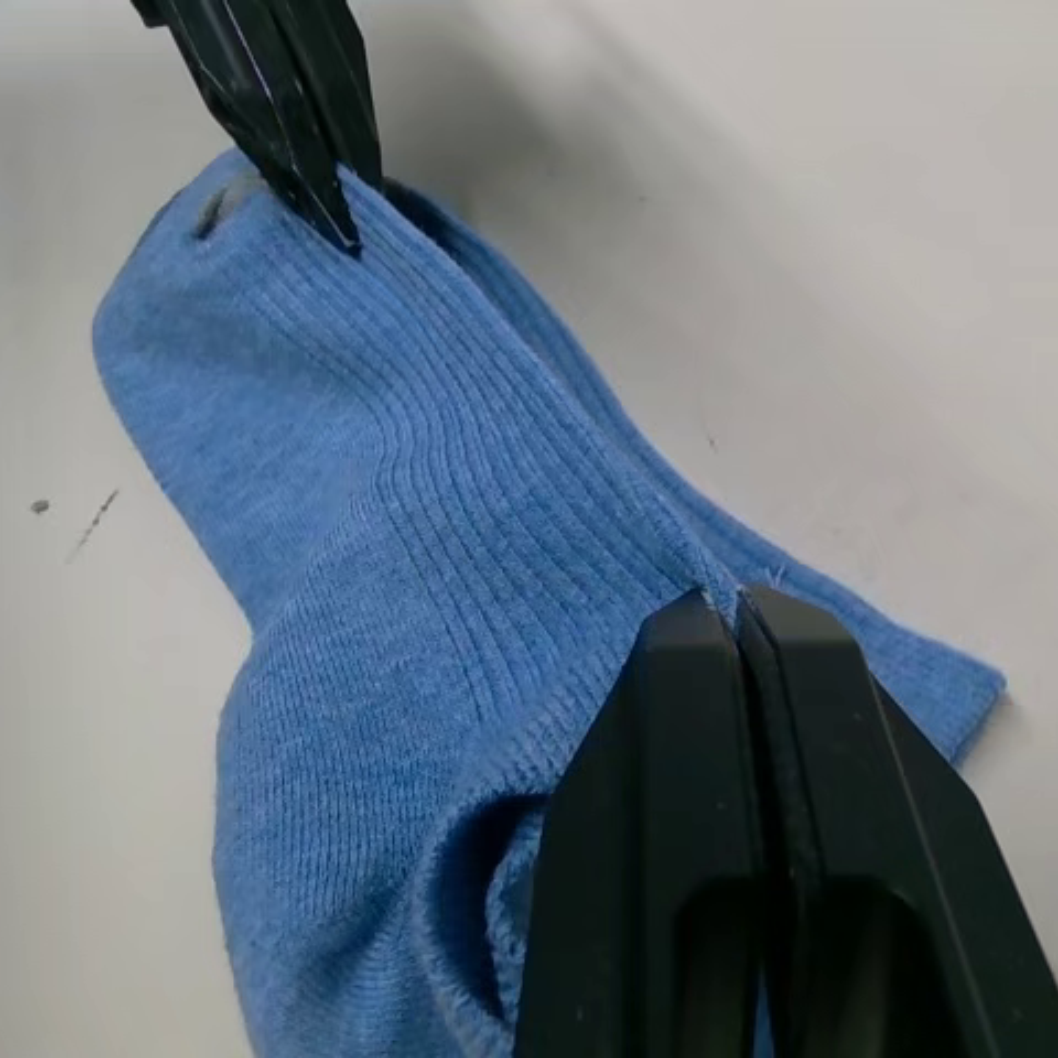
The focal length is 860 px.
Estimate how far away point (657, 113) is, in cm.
22.3
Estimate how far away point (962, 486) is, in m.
0.151
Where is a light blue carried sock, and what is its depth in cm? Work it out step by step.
Pixel: (444, 530)
Endpoints: (218, 892), (620, 409)
Span in the image = √((620 - 218)² + (892 - 409)²) = 628 px
True span ≈ 10.1 cm
Depth = focal length × true span / span in the image = 860 × 10.1 / 628 = 13.8 cm
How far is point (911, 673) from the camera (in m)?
0.130
